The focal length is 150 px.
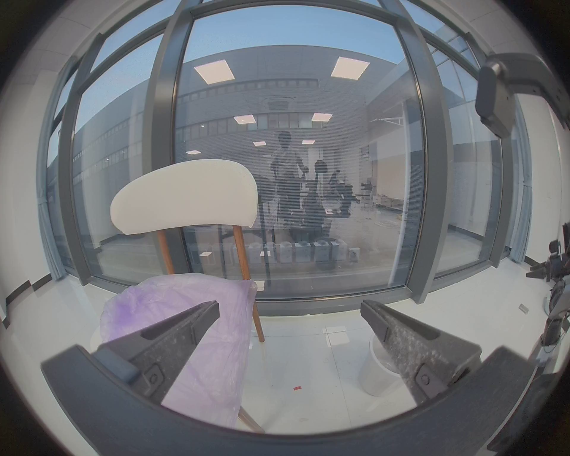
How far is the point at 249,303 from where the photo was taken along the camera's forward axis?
0.39 m

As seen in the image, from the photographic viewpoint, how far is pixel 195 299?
0.34 meters
